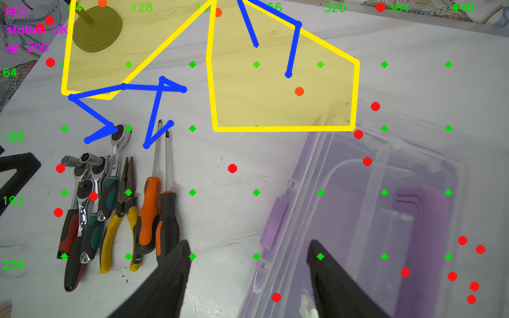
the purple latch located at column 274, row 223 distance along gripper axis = 6.7 cm
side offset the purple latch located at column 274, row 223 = right: 2.9 cm
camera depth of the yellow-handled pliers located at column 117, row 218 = 27.7 cm
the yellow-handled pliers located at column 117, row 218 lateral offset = left: 19.9 cm
